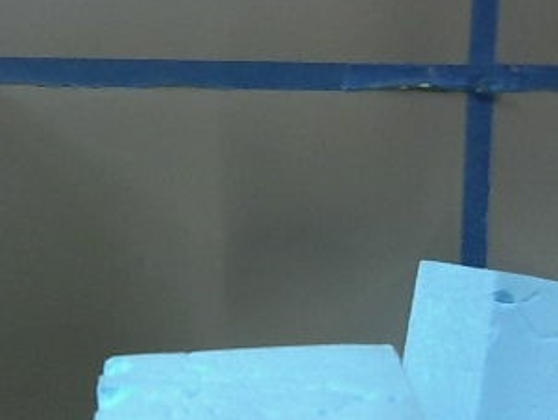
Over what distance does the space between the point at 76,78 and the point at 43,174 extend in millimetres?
35

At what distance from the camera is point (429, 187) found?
314 millimetres

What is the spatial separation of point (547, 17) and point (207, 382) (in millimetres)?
225

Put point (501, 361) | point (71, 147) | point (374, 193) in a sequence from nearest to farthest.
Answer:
point (501, 361) < point (71, 147) < point (374, 193)

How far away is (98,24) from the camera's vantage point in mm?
291

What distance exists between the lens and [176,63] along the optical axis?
0.969 feet

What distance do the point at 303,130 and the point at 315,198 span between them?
2.4cm

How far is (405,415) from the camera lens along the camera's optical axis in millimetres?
143

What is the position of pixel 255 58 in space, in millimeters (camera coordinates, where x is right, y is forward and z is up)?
(-8, 301, 53)

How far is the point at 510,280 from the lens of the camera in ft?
0.84

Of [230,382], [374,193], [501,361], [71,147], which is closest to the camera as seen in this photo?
[230,382]

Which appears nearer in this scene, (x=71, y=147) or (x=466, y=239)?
(x=71, y=147)

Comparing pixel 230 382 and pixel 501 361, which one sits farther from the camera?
pixel 501 361

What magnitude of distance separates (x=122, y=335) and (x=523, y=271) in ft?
0.48

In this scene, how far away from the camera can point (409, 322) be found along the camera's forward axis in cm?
31.3

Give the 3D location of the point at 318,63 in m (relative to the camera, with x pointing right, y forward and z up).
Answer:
(0.014, 0.306, 0.051)

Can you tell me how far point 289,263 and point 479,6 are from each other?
0.11 m

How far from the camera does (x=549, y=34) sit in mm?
322

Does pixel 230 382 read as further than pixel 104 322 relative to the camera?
No

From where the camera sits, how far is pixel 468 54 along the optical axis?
31.6 cm

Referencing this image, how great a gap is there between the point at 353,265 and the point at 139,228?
7.7 centimetres

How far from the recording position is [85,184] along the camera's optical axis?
291 mm

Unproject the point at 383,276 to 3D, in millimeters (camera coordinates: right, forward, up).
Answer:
(37, 311, -24)
